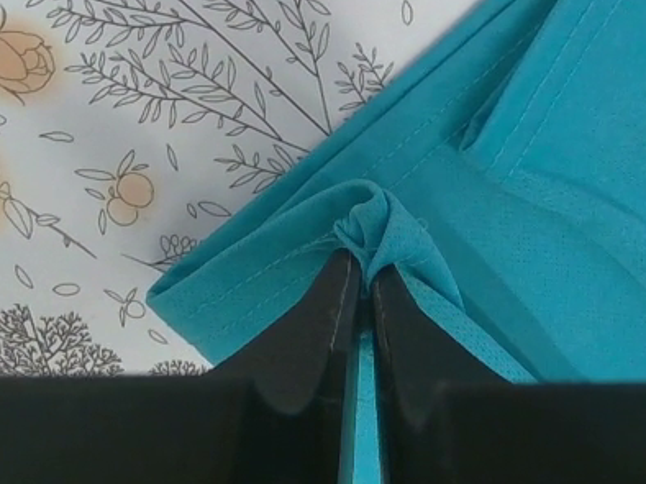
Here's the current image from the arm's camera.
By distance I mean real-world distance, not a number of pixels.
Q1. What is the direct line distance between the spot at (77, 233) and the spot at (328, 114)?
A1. 3.1 inches

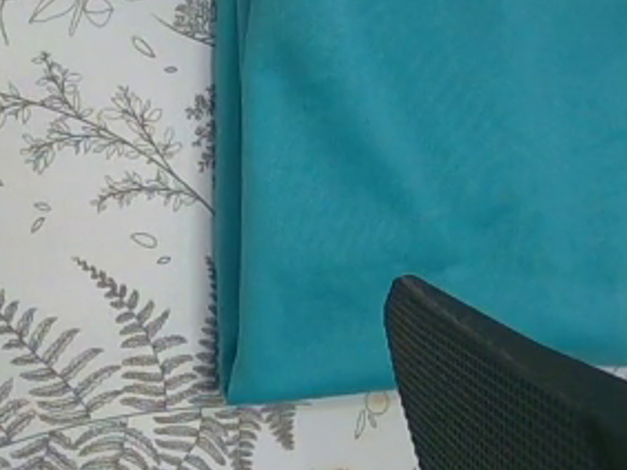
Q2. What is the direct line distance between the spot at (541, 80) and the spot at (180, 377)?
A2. 6.1 inches

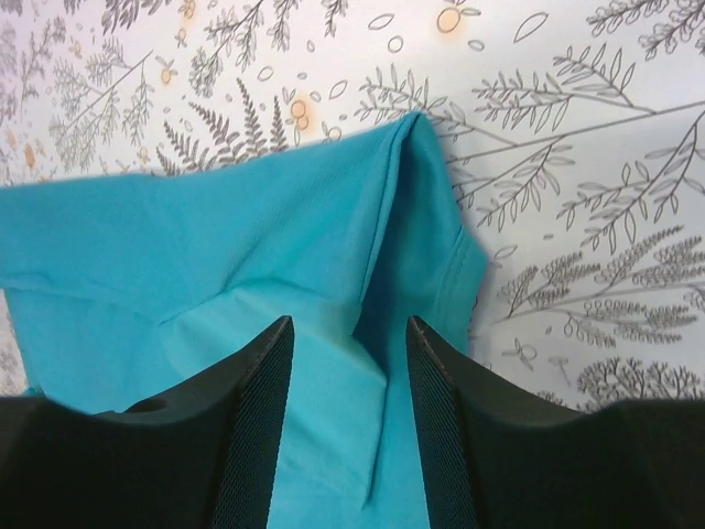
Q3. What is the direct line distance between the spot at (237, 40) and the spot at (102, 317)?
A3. 10.8 inches

